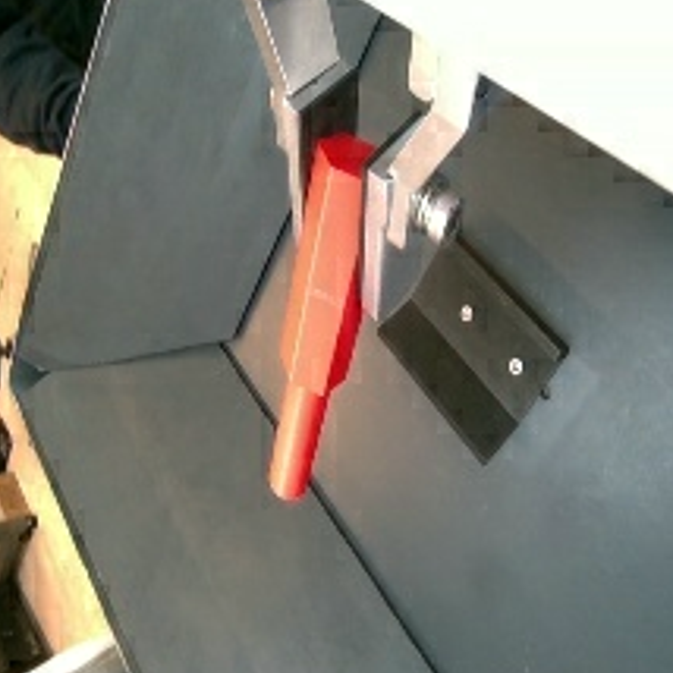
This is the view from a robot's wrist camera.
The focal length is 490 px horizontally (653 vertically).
Prompt: what is distance of pixel x=136, y=177 to the camera
Use centimeters.
Response: Close to 40.3 cm.

Prompt: Range to pixel x=161, y=95? Use centimeters.
Response: That's 37.6 cm.

Prompt: So how far is pixel x=548, y=174 from pixel x=161, y=95? Use centimeters.
Response: It's about 29.9 cm.

Prompt: Is pixel x=599, y=599 farther from the camera than pixel x=457, y=639? True or false?
Response: false

Prompt: Which is nearer to us in this shot, pixel x=652, y=350 or pixel x=470, y=196?
Response: That's pixel x=652, y=350.

Prompt: Camera distance of pixel x=548, y=174? Use centimeters.
Response: Maybe 37.9 cm.

